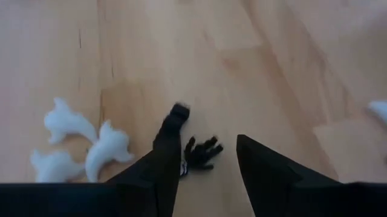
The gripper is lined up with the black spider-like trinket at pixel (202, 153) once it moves 0.005 meters to the left and 0.012 meters down.
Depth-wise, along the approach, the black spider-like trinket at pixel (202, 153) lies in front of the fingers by 0.009 meters.
